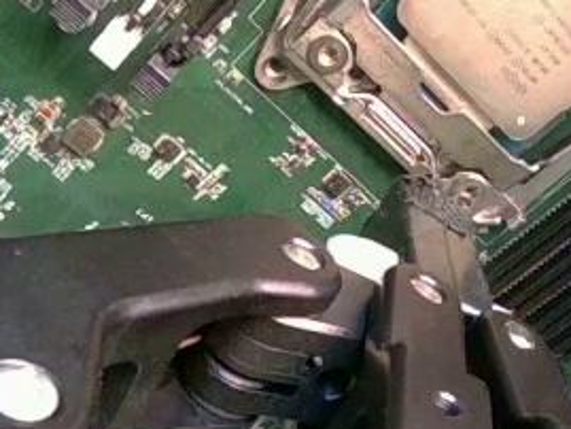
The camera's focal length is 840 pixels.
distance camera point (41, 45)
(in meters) Roughly 0.195 m.
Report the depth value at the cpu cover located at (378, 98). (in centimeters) It's 18.9 cm away.
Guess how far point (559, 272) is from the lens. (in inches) Estimated at 8.2 in.
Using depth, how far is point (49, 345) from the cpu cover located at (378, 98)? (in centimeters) roughly 12.3 cm
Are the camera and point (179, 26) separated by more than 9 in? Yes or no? no
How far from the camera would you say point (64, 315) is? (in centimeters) 8.5 cm.
